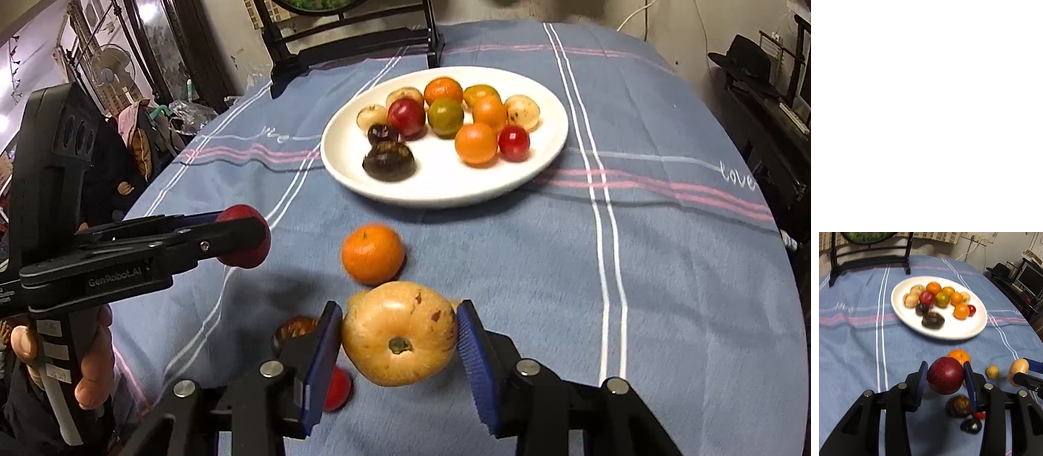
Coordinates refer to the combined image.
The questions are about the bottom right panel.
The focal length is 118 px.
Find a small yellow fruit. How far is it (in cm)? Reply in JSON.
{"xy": [992, 371], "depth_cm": 20.9}
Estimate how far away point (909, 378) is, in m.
0.089
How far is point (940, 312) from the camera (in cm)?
30.0
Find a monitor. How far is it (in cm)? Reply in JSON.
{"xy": [1035, 281], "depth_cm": 100.0}
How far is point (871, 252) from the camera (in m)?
0.717
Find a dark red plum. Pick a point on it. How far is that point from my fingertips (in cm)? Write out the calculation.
Where the fingertips would meet: pixel (944, 364), depth: about 13.1 cm
Dark red plum: pixel (945, 378), depth: about 10.1 cm
Ahead = object depth - fingertip depth = 10.1 - 13.1 = -3.0 cm
Right of the fingertips: about 0.1 cm
Down from the fingertips: about 0.5 cm
Total distance = sqrt(ahead^2 + right^2 + down^2) = sqrt((-3.0)^2 + 0.1^2 + 0.5^2) = 3.0 cm
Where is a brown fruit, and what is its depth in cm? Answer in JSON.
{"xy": [958, 406], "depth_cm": 15.0}
